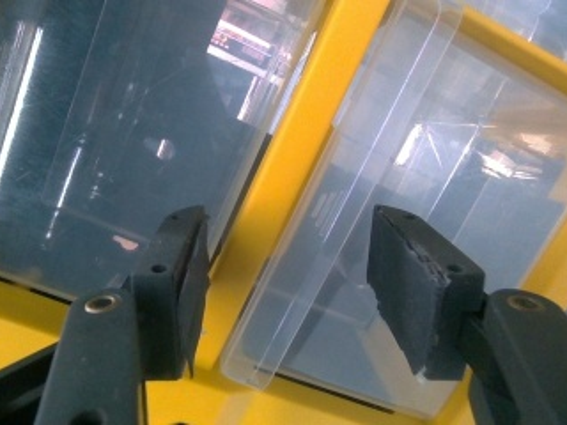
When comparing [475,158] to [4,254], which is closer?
[4,254]

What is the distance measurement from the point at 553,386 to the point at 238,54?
0.095 m

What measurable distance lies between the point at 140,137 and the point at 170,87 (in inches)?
0.63

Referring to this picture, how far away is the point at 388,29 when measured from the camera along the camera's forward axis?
0.320ft

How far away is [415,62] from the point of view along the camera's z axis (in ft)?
0.291

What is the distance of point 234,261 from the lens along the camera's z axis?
107mm

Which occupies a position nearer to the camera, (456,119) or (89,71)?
(89,71)

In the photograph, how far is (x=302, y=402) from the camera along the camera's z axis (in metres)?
0.106

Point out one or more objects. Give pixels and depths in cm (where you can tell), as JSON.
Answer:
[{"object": "clear drawer", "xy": [450, 204]}, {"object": "yellow divider", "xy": [291, 149], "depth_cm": 10.2}]

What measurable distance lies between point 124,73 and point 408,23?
0.072m

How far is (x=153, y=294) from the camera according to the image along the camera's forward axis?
2.61 inches

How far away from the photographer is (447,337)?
6.9 cm

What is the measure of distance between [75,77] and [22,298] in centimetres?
6.3

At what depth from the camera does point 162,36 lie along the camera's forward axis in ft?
0.324

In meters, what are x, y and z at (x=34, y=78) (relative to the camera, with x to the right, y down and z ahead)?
(-0.065, -0.035, 0.094)

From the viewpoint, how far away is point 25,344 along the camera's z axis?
8.9 cm

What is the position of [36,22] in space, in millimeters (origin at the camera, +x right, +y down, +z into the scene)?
(-62, -48, 91)
